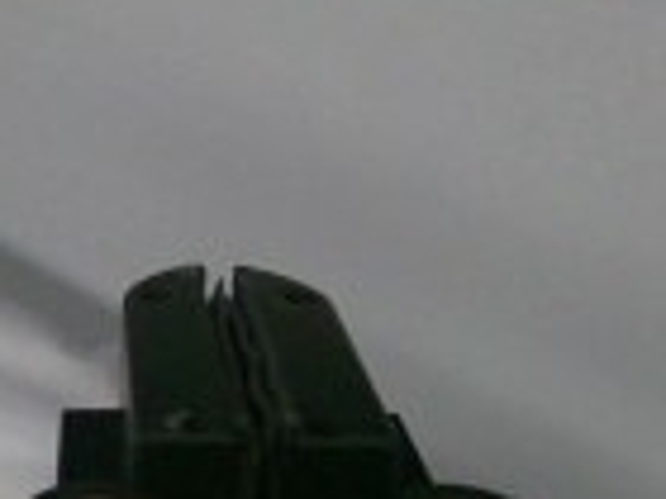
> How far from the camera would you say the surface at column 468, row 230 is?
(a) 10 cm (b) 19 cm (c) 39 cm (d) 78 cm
b
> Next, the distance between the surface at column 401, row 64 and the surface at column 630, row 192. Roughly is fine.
5 cm
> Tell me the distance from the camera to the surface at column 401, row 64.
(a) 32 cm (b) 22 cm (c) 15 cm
b
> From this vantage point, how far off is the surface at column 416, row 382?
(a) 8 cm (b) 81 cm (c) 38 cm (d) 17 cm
d
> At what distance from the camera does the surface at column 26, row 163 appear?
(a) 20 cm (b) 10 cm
a
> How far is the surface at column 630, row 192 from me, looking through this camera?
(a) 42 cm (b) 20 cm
b
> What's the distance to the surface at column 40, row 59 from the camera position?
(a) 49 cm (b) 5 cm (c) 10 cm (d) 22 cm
d
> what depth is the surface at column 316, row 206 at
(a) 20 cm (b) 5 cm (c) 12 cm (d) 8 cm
a
